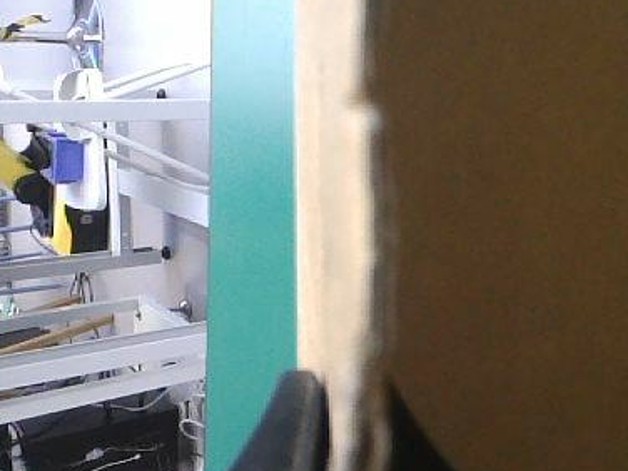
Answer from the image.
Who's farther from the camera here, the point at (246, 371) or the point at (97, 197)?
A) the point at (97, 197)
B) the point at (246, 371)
A
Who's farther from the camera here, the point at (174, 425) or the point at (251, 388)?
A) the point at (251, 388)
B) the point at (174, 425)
B
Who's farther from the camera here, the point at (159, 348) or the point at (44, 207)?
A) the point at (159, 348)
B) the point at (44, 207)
B
